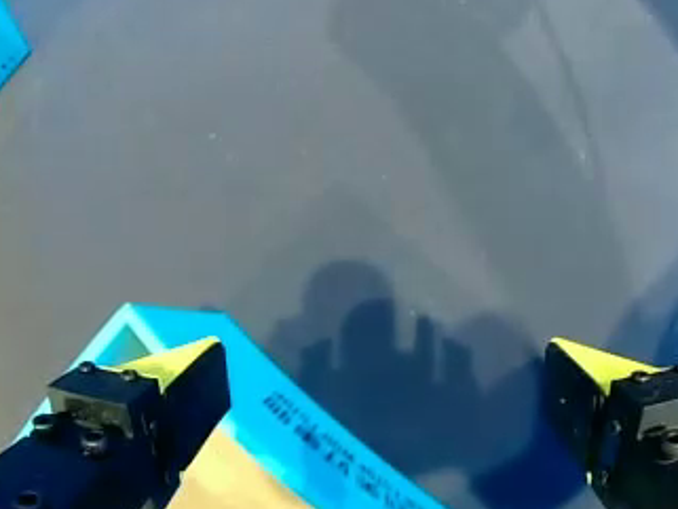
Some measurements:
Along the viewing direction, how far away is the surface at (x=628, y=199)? That's 33.7cm.
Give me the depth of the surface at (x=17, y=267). Maybe 37.6cm.
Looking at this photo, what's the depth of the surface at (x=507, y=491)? Its depth is about 31.2cm.
